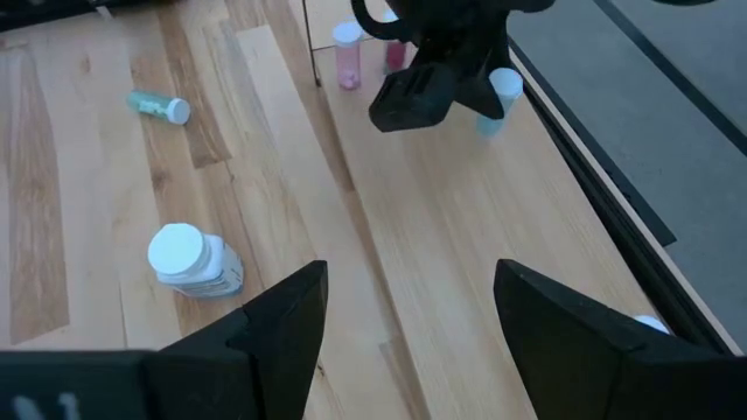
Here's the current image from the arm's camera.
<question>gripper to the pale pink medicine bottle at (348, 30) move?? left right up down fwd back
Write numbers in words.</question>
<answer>Forty millimetres to the left, eighty-nine millimetres up and two hundred eighty-three millimetres forward.</answer>
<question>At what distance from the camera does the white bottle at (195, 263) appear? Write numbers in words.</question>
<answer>Two hundred sixty-nine millimetres.</answer>
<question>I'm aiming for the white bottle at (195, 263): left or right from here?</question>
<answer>Left.</answer>
